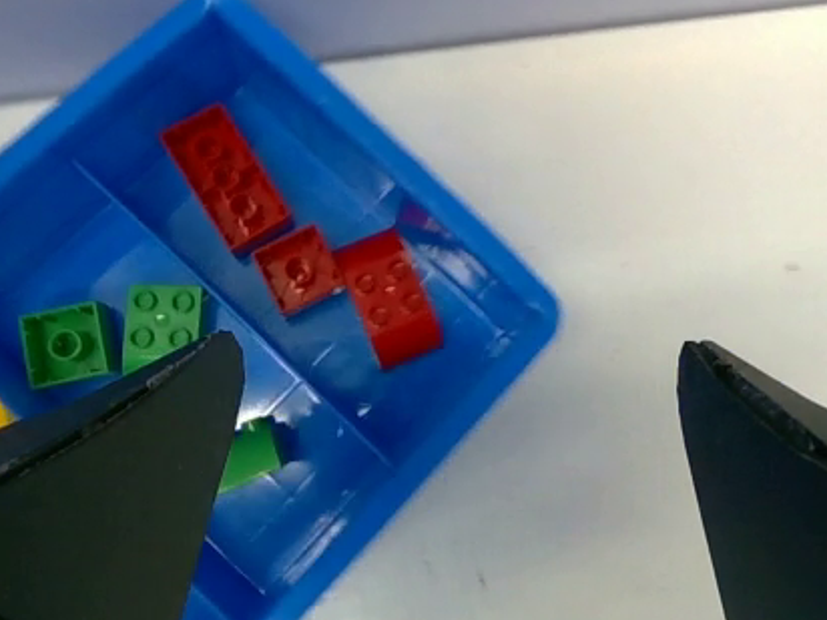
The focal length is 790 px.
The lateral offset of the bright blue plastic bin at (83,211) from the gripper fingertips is 178 mm left.
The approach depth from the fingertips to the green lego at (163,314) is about 115 mm.
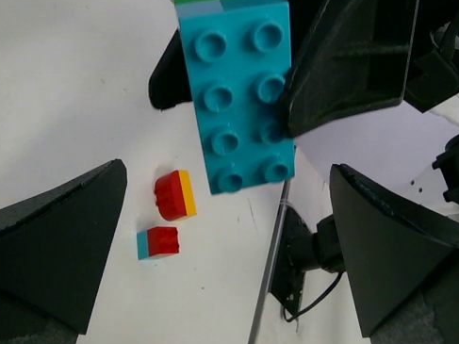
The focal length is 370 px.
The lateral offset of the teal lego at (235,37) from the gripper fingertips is 4 mm right.
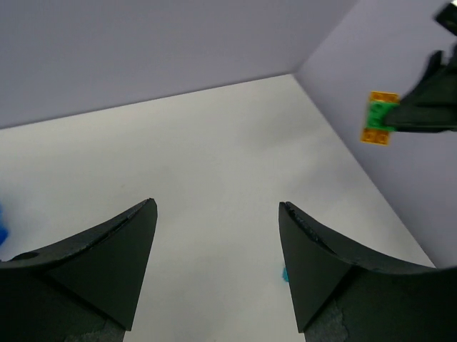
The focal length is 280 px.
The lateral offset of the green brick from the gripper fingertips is 177 mm right.
